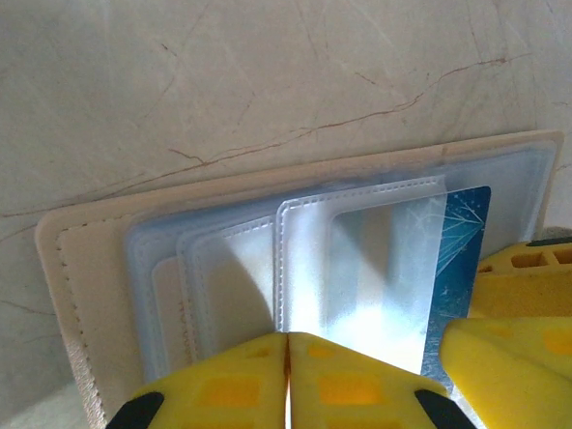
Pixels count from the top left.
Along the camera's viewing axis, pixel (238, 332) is 0.092 m out.
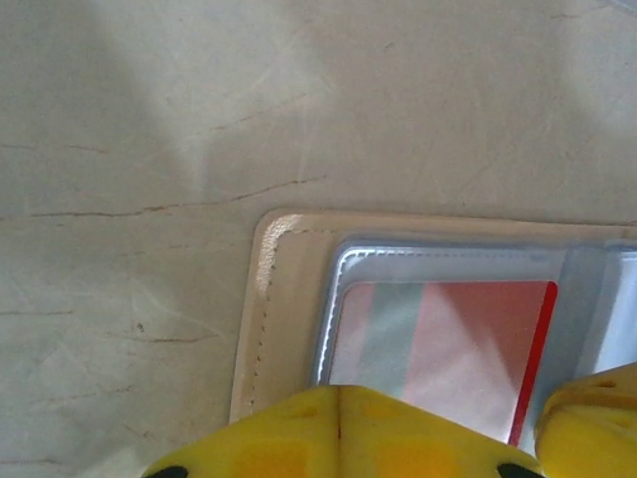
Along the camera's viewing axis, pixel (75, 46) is 0.062 m out.
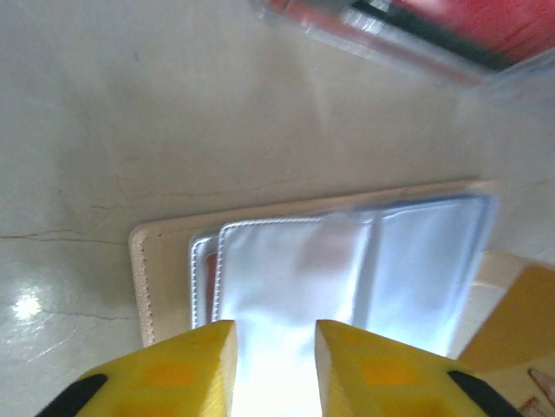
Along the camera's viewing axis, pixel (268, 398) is 0.137 m out.
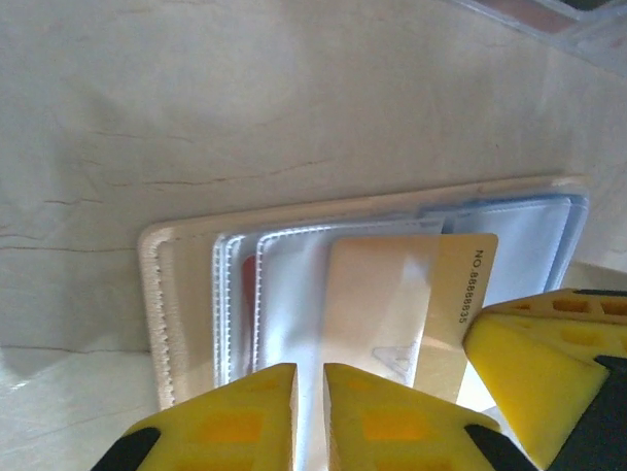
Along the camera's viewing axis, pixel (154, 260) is 0.088 m out.
